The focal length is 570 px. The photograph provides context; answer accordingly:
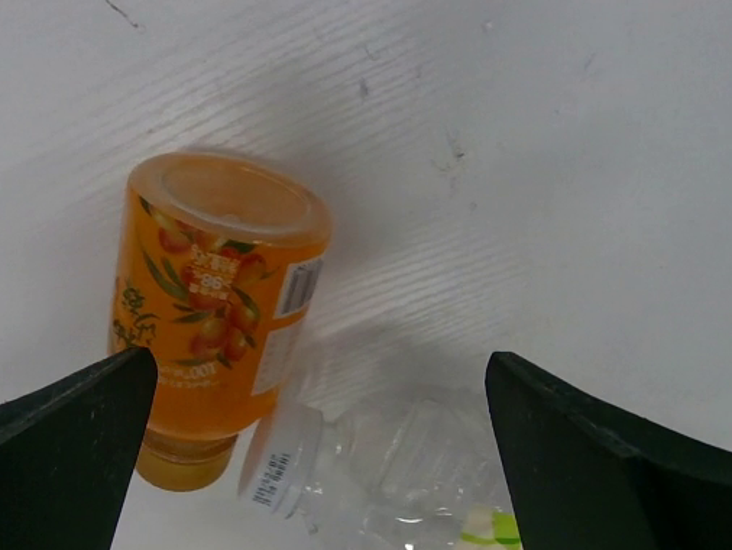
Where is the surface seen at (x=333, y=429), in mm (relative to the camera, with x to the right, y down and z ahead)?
(-12, 56, 204)

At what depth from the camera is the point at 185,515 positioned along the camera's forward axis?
24.8 centimetres

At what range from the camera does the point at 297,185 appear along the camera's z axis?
8.09 inches

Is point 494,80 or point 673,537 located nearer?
point 673,537

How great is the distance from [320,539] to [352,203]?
0.126 m

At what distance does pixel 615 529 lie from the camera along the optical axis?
81mm

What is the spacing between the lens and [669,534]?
6.8 centimetres

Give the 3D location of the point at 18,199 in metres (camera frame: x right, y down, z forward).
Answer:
(-0.130, -0.028, 0.205)

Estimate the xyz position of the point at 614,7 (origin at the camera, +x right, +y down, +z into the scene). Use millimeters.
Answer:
(93, -100, 218)

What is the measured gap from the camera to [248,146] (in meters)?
0.212

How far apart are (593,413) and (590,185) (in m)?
0.157

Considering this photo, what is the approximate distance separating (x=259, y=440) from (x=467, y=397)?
0.103 m

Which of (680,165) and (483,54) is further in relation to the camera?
(680,165)

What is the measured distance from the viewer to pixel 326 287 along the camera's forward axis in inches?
9.06

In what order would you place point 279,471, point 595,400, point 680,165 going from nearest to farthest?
1. point 595,400
2. point 279,471
3. point 680,165

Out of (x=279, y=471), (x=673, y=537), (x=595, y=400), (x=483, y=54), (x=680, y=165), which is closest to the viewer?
(x=673, y=537)

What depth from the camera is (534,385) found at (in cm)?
11.7

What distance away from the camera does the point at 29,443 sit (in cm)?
8.8

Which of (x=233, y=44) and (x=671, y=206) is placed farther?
(x=671, y=206)

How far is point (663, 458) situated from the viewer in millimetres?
79

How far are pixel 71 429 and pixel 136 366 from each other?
1.38 inches

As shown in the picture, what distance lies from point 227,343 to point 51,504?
0.233 feet

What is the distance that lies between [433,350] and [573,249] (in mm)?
73
